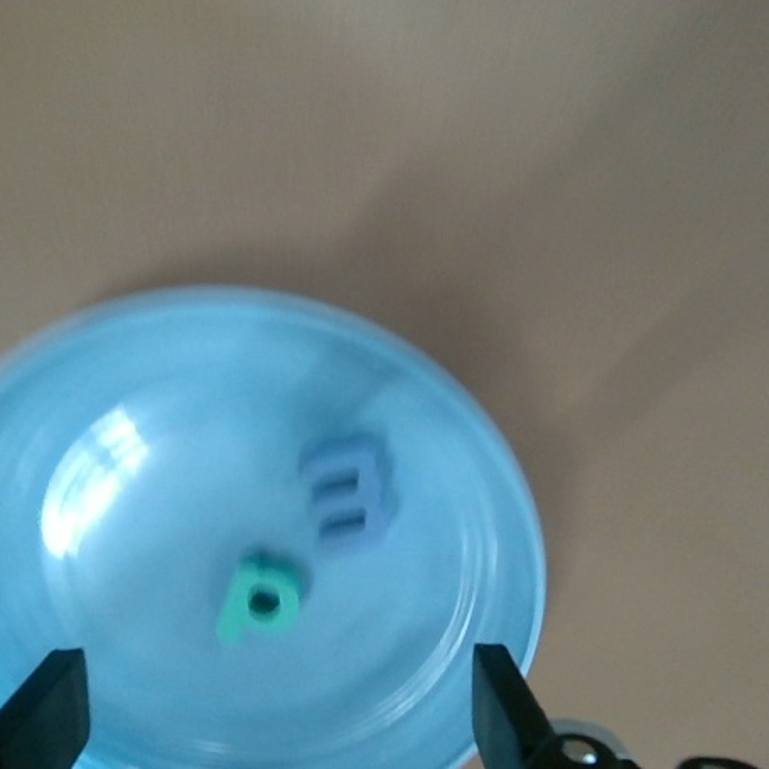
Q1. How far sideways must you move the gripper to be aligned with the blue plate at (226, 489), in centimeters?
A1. left by 2.1

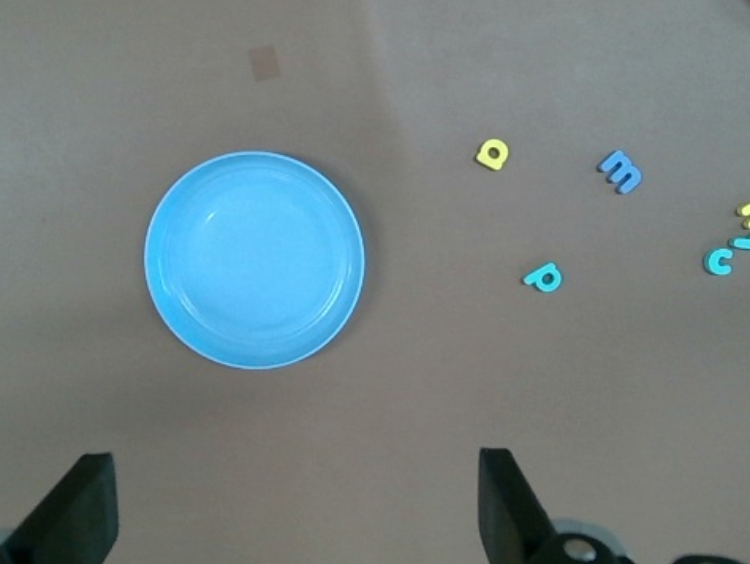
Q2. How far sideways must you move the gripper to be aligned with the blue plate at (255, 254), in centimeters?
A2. left by 6.7

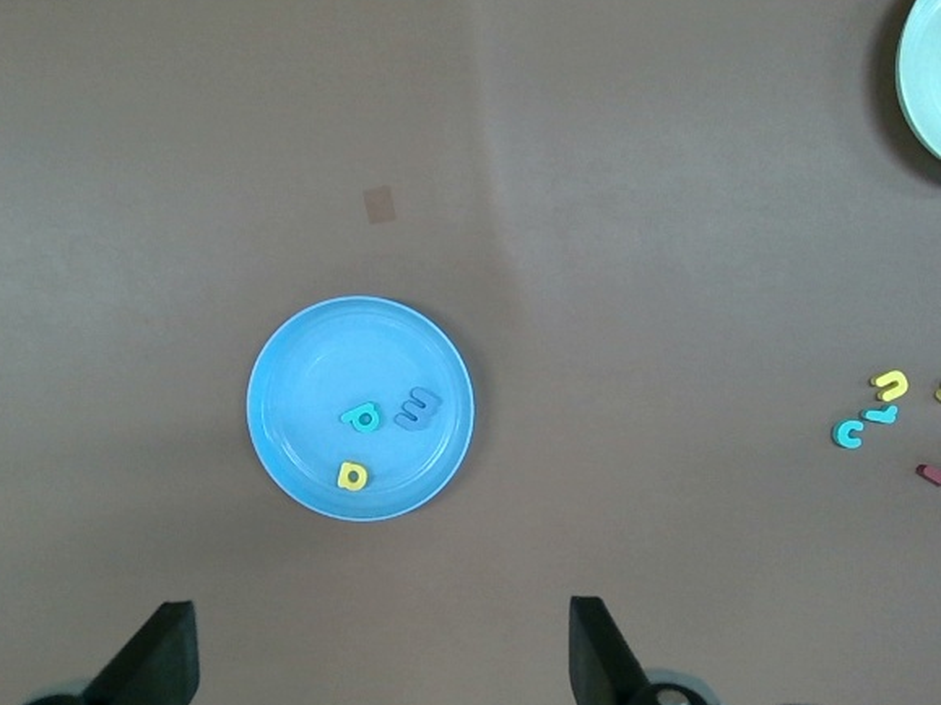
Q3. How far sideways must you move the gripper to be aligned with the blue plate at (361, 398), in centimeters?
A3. left by 4.8

